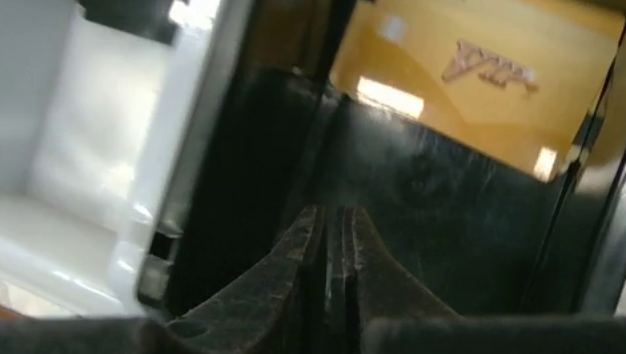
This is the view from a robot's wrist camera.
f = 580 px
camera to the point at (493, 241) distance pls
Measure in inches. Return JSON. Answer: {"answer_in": 8.3}
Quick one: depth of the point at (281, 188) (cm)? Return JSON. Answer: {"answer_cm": 21.5}
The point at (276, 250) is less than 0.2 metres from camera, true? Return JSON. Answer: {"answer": true}
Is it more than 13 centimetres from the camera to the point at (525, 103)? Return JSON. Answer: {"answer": true}
